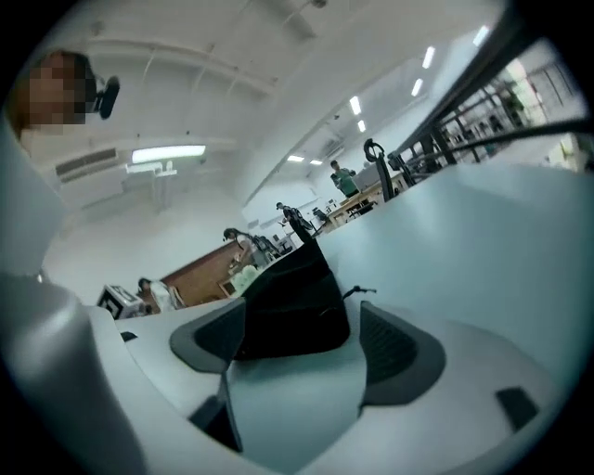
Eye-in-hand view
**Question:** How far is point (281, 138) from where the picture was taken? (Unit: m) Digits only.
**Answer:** 2.376

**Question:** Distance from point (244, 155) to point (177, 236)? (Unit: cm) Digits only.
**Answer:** 233.7

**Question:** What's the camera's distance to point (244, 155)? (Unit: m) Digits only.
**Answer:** 2.945

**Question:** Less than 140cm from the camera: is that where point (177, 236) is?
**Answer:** No

